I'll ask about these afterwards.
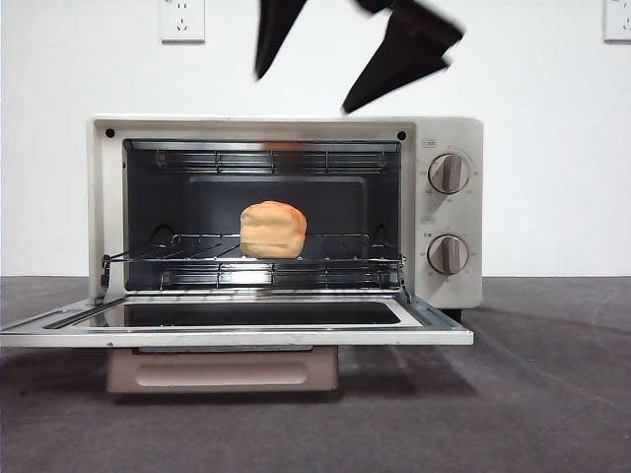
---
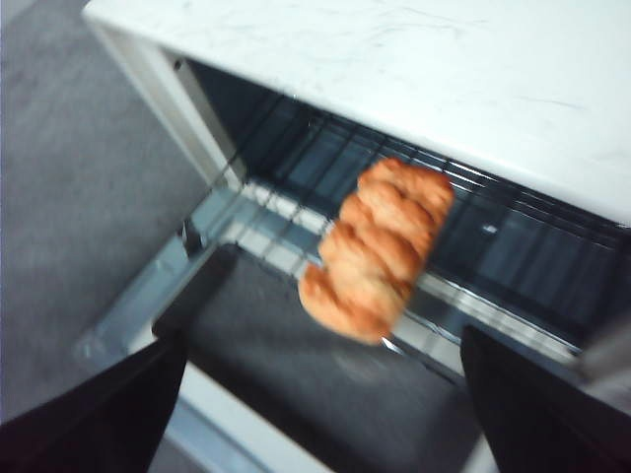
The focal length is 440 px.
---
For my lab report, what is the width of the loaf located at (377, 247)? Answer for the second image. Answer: The physical width of the loaf located at (377, 247) comes out to 52 millimeters.
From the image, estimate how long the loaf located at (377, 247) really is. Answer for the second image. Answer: In the real world, the longest dimension of the loaf located at (377, 247) is about 98 millimeters.
